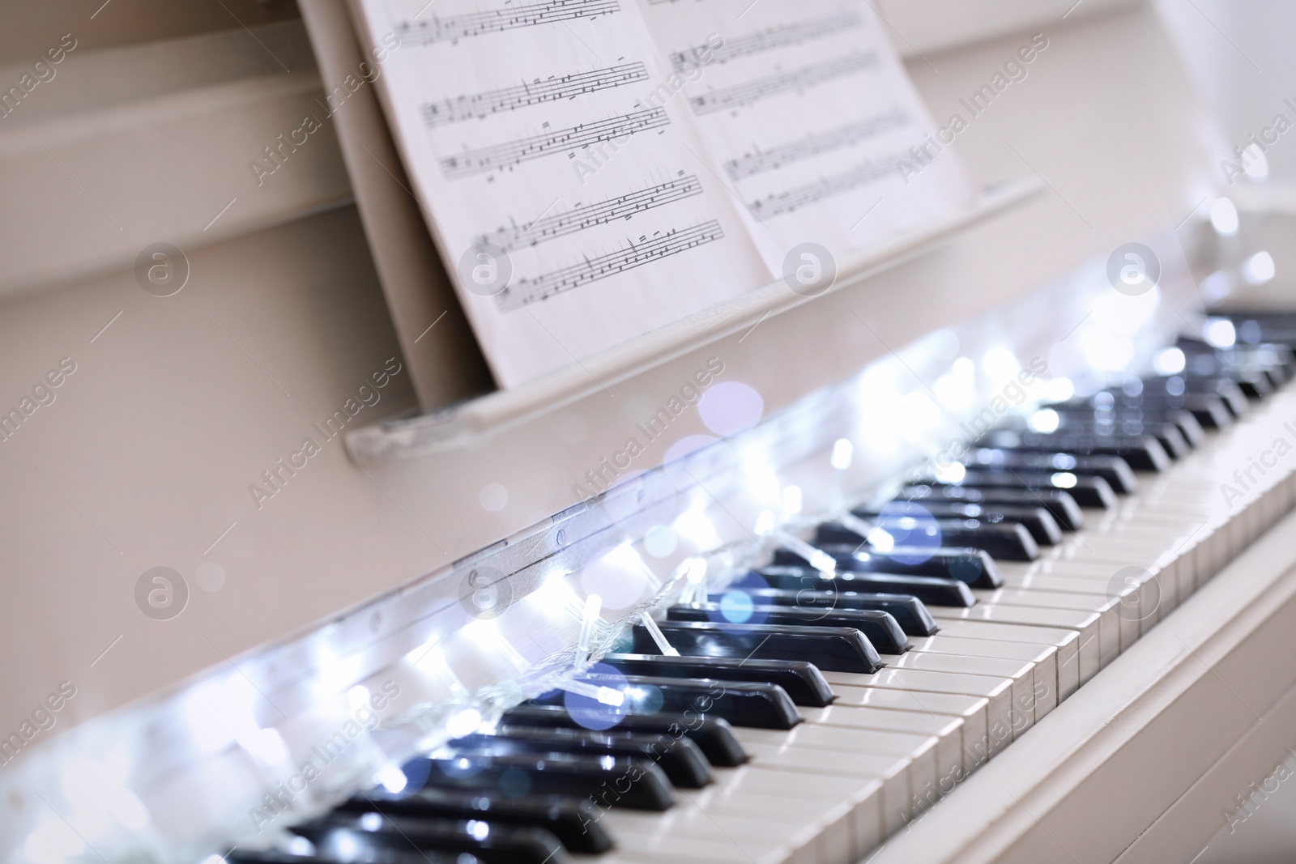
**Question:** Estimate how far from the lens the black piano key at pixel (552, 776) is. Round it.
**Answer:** Approximately 21 in.

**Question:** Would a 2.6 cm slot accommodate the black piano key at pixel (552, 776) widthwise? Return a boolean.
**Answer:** True

